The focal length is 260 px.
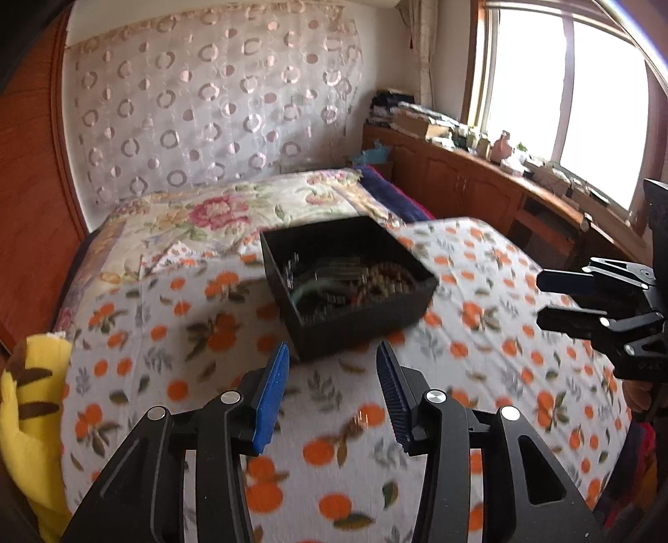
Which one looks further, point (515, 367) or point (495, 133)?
point (495, 133)

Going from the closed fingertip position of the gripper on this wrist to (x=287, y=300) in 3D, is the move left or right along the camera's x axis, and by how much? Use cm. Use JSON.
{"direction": "left", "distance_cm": 3.5}

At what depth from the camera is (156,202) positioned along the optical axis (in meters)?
1.00

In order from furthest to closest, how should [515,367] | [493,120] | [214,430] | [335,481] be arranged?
[493,120], [515,367], [335,481], [214,430]

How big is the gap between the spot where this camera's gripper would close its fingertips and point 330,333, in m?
0.06

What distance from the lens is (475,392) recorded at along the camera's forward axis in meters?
0.19

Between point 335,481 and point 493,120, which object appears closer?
point 335,481

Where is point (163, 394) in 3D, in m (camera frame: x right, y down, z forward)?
(-0.144, 0.093, 0.168)

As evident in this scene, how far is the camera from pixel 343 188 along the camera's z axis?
120.1 cm

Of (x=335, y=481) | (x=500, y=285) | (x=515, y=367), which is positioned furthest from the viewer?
(x=500, y=285)

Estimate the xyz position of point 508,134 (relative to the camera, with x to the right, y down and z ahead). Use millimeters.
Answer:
(1073, -918, 1104)

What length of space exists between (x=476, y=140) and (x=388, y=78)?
1.02 metres

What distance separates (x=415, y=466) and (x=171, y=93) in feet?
7.01

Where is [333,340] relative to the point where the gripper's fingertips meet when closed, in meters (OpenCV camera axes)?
(0.000, 0.008, 0.066)

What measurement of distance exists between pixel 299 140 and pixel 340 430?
6.912 ft

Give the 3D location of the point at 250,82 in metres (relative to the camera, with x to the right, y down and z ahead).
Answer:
(-0.607, -1.465, 1.366)

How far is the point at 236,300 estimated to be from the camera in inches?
10.04

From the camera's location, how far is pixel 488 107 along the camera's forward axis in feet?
4.43

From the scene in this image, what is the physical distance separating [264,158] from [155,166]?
2.889 ft

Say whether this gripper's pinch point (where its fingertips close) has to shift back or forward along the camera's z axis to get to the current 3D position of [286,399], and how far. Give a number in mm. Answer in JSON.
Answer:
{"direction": "forward", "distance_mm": 52}

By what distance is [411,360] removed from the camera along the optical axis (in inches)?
8.46

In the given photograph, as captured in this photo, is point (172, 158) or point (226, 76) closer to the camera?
point (226, 76)

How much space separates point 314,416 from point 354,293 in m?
0.12

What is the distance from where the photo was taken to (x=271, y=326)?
0.23 meters

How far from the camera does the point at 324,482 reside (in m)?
0.14

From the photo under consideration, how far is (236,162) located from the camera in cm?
174.6

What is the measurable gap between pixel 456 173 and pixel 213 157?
5.642 ft
